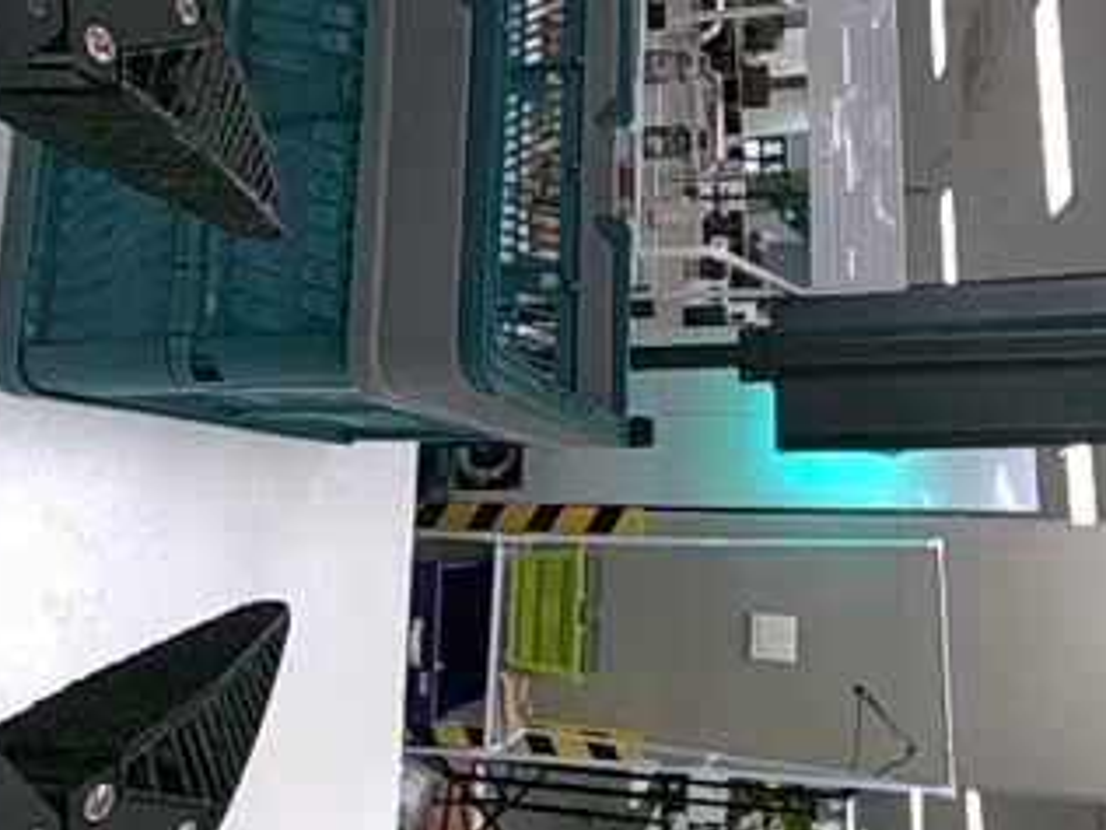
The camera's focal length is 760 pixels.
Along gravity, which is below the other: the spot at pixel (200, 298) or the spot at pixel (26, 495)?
It's the spot at pixel (26, 495).
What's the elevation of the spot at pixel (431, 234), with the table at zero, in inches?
Its height is 8.6 in.
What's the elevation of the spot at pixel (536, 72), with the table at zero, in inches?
Its height is 6.5 in.
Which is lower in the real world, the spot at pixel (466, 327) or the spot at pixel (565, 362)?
It's the spot at pixel (565, 362).
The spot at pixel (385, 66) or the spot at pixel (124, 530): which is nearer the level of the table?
The spot at pixel (124, 530) is lower.
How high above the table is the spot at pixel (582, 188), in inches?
It's 8.1 in up.
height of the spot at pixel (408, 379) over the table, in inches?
Its height is 8.2 in.
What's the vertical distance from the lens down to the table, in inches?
It's 13.6 in up.
